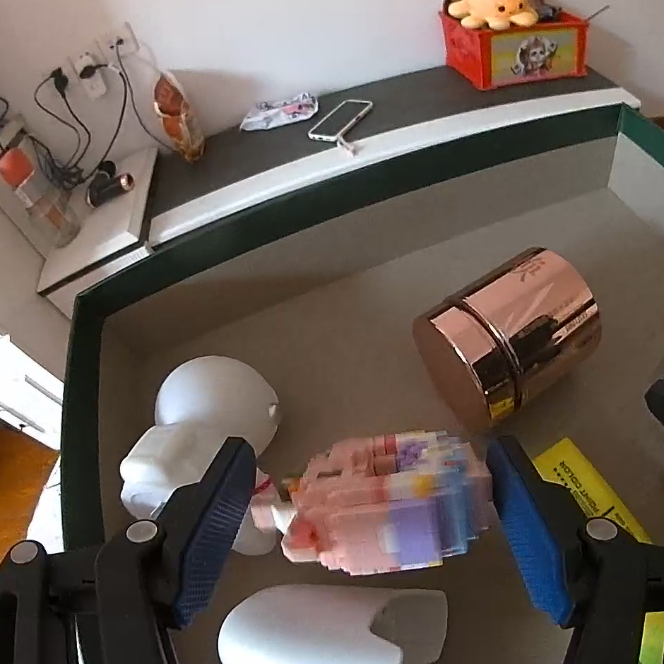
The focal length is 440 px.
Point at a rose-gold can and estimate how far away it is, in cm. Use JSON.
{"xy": [508, 340], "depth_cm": 12.4}
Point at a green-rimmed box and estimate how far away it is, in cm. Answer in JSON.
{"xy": [350, 206], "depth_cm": 17.5}
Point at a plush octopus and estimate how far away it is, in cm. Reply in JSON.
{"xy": [493, 2], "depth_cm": 71.9}
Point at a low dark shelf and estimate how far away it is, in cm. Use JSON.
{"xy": [378, 128], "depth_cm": 84.1}
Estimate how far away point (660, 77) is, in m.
1.13
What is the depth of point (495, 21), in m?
0.74
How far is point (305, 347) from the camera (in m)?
0.19
